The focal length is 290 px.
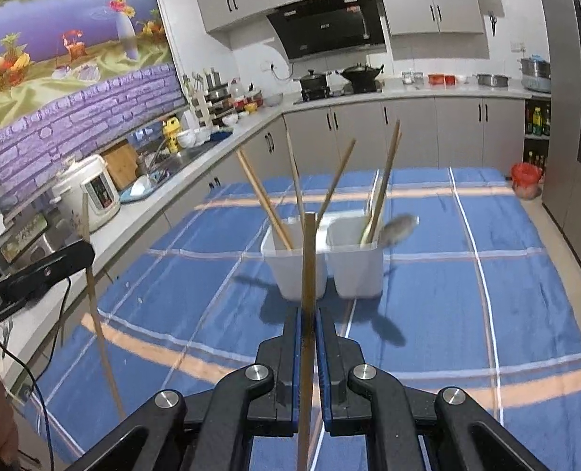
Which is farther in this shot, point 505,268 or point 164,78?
point 164,78

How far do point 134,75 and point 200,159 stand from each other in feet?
2.68

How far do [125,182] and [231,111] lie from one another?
112.7 centimetres

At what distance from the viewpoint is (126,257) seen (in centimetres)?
90.5

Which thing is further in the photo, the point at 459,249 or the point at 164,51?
the point at 164,51

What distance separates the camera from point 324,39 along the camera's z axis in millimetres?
2056

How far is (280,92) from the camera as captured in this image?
260.4 centimetres

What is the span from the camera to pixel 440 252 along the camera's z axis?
40.8 centimetres

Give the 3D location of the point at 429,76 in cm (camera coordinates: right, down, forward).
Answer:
(116.4, -136.9, 200.0)

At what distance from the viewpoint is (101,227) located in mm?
999

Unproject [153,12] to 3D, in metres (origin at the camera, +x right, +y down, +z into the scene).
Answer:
(-1.013, -1.609, 1.451)

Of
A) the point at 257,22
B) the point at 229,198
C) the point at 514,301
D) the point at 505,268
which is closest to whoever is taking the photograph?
the point at 514,301

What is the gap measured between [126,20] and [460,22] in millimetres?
2397

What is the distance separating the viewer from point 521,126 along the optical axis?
61.92 inches

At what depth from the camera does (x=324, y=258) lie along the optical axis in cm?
35.8

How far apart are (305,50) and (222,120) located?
3.303 feet

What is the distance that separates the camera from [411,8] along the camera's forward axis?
1.57 metres

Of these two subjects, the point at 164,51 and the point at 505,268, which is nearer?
the point at 505,268

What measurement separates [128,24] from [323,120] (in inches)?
64.24

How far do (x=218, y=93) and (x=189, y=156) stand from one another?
0.83m

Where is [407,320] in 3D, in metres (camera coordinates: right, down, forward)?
(0.144, 0.105, 0.327)

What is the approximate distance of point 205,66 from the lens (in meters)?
2.12

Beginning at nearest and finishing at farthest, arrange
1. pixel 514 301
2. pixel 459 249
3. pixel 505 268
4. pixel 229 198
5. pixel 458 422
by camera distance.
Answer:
pixel 458 422 → pixel 514 301 → pixel 505 268 → pixel 459 249 → pixel 229 198
